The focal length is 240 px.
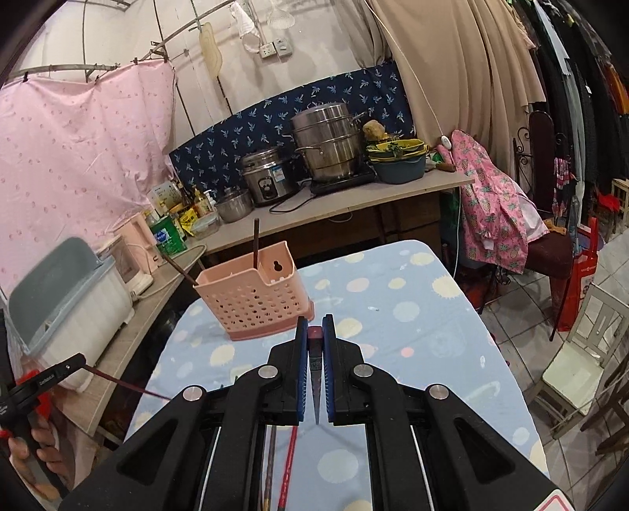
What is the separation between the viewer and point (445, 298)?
376 mm

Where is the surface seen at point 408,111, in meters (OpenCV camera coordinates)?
(0.468, -0.775, 0.992)

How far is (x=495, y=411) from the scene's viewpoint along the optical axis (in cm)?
19.1

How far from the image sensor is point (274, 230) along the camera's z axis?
2.775 feet

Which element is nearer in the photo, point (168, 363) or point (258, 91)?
point (168, 363)

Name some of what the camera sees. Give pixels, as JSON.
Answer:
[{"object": "single dark chopstick", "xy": [315, 366]}]

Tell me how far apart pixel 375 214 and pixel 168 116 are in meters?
1.36

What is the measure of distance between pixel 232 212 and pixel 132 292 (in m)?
0.60

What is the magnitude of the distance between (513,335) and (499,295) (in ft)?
0.98

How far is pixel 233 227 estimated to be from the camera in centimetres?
102.7

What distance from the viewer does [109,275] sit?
0.49m

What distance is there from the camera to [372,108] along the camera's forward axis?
1.07m

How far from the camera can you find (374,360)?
1.080 ft

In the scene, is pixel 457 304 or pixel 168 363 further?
pixel 168 363

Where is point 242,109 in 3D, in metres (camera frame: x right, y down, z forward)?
(-0.435, -0.917, 1.187)

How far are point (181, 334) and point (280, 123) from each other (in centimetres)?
112.8

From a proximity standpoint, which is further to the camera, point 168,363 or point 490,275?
point 490,275

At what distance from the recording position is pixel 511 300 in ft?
3.49
